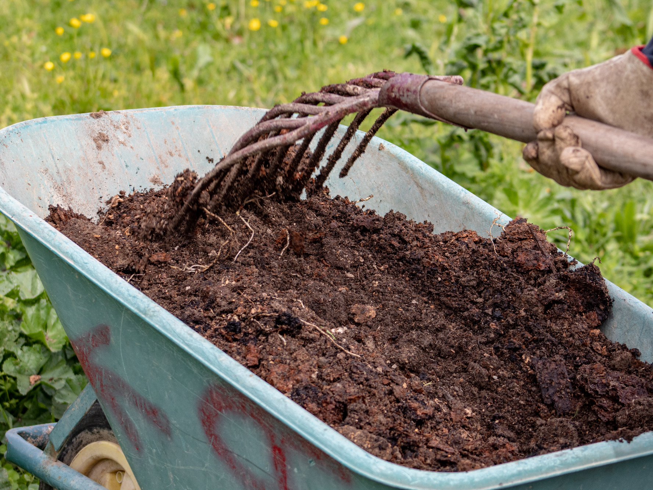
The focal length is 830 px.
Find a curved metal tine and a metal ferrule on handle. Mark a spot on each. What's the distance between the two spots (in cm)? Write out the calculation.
Curved metal tine: at (274, 143), depth ≈ 74.9 cm
Metal ferrule on handle: at (411, 92), depth ≈ 73.0 cm
Difference across the image ≈ 13.0 cm
Depth difference = 74.9 − 73.0 = 1.9 cm
Total distance = √(difference across the image² + depth difference²) = √(13.0² + 1.9²) = 13.1 cm
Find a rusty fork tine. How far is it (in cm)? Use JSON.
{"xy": [340, 149], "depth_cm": 92.0}
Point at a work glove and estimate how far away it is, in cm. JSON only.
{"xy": [605, 104], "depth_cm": 65.2}
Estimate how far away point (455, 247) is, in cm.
90.5
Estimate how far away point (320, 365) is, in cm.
72.6
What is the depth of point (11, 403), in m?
0.963
